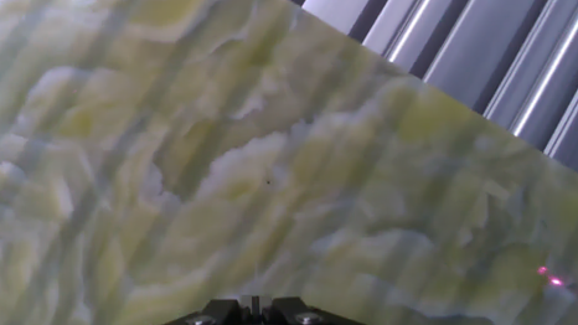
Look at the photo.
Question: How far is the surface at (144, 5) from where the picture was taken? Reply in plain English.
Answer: Roughly 30.6 cm from the viewpoint.

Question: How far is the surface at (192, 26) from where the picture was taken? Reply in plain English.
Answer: Roughly 30.7 cm from the viewpoint.

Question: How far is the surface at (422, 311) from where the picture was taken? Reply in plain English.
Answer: Roughly 30.7 cm from the viewpoint.

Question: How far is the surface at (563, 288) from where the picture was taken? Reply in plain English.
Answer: Roughly 31.2 cm from the viewpoint.

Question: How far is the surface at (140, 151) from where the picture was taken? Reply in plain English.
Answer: Roughly 30.2 cm from the viewpoint.

